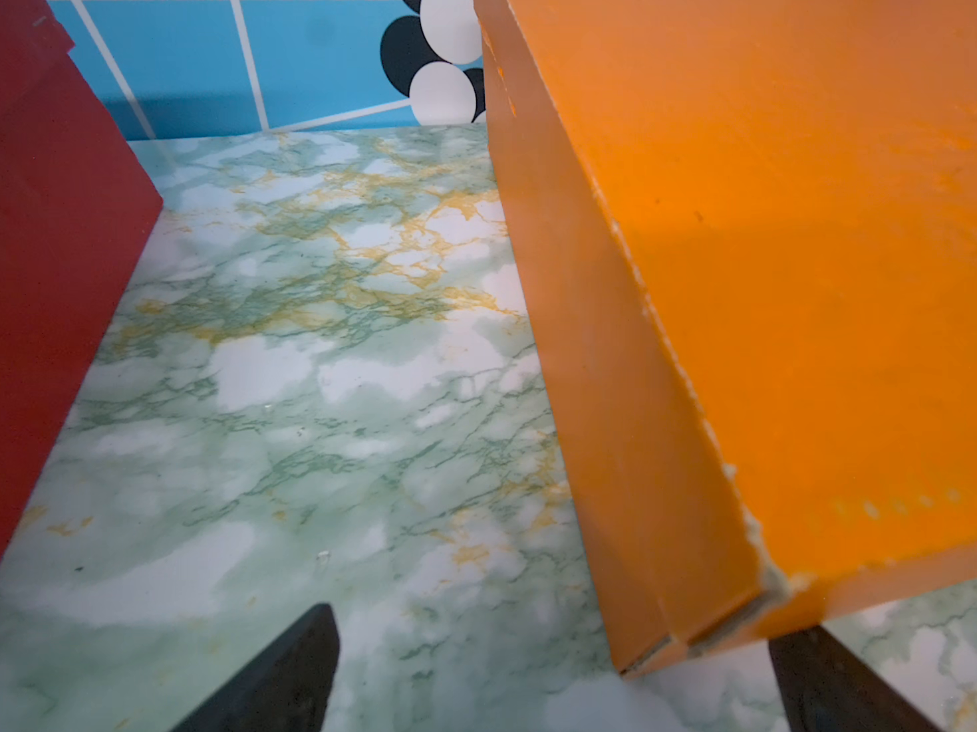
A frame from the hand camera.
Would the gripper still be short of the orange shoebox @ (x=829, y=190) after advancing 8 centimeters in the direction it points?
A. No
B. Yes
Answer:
A. No
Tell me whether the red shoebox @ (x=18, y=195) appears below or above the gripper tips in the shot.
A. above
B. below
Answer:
A. above
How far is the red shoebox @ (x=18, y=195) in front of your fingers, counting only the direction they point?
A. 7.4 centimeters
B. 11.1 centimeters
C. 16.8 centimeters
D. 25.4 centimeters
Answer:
B. 11.1 centimeters
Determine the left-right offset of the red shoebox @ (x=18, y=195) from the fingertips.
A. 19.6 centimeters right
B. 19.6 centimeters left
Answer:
B. 19.6 centimeters left
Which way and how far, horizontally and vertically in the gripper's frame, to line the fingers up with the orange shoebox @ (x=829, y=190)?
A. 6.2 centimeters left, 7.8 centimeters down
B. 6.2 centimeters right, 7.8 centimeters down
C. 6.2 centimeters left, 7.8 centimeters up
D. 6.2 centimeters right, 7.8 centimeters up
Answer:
D. 6.2 centimeters right, 7.8 centimeters up
